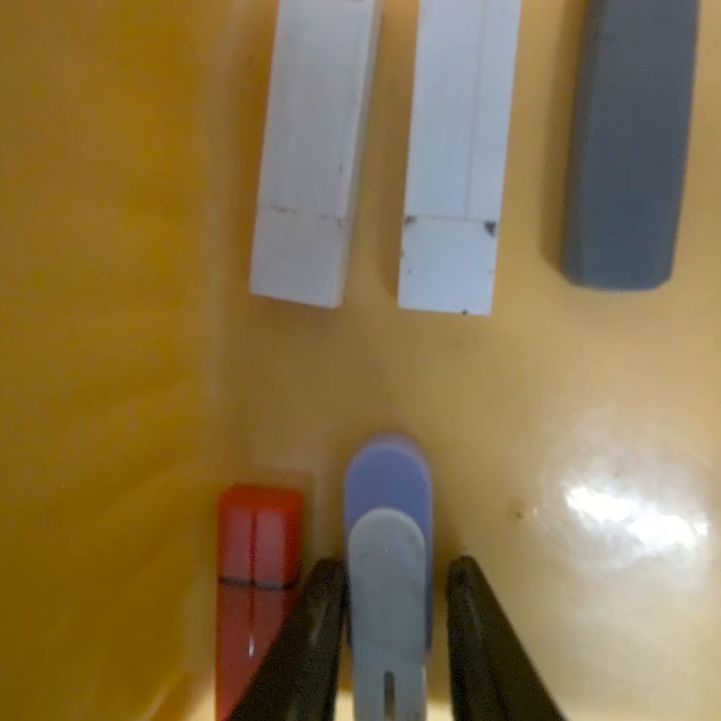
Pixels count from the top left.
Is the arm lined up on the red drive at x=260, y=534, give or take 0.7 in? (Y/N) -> N.
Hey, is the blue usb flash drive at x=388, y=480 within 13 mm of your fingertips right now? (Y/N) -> N.
